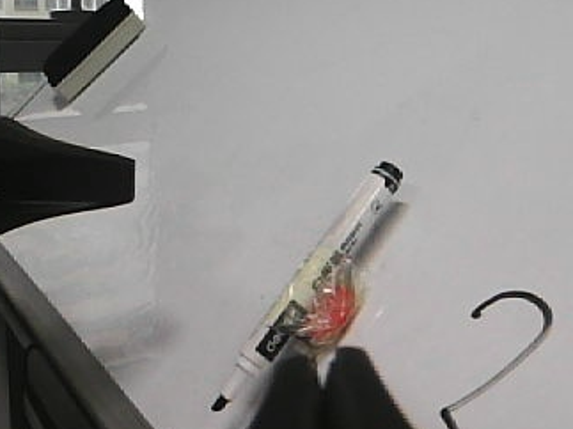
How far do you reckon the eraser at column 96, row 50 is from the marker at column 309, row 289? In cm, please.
54.6 centimeters
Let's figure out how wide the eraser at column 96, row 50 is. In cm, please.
4.7 centimeters
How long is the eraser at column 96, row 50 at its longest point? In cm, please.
11.1 centimeters
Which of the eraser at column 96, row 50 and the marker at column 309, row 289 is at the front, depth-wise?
the marker
